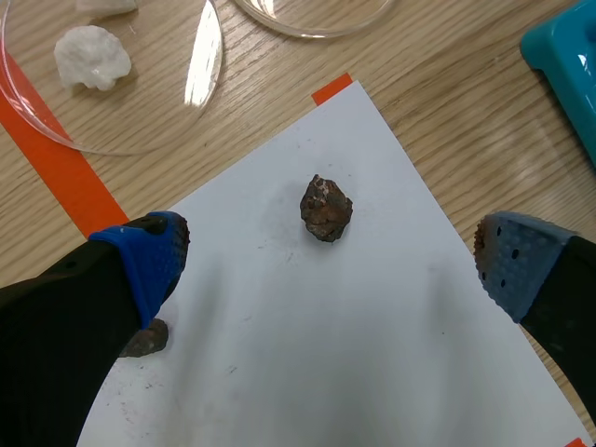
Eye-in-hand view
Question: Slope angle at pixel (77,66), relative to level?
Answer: 29°.

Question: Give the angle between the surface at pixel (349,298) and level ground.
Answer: 0°.

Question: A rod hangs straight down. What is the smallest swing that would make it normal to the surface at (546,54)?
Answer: 81°.

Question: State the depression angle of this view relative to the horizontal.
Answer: 87°.

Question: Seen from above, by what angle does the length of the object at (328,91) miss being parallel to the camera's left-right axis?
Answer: 34°.

